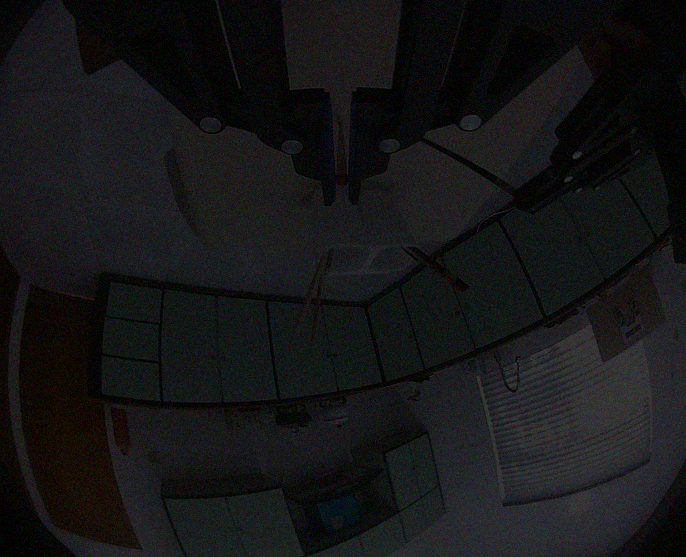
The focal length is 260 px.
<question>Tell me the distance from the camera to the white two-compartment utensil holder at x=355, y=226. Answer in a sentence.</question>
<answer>The depth is 36.3 cm.</answer>
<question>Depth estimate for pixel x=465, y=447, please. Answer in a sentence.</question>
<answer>It's about 175.9 cm away.</answer>
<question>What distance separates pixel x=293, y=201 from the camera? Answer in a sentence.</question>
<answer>It's roughly 41.1 cm from the lens.</answer>
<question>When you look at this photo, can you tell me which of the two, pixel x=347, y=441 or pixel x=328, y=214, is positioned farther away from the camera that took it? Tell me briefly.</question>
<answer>Pixel x=347, y=441, I'd say.</answer>
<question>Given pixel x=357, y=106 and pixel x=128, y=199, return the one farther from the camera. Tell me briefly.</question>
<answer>Probably pixel x=128, y=199.</answer>
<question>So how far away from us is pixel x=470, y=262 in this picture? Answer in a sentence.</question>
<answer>The depth is 156.6 cm.</answer>
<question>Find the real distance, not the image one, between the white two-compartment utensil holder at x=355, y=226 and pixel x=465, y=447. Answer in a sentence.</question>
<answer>That's roughly 245.8 cm.</answer>
